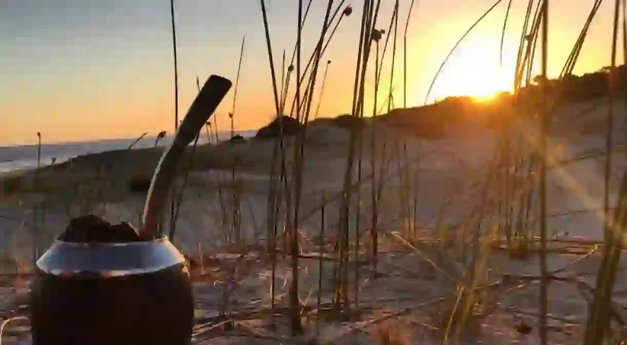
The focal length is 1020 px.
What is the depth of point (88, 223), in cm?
51.9
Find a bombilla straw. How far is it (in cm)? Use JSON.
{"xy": [178, 150], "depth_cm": 55.8}
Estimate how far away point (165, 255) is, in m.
0.518
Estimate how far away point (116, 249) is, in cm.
50.5
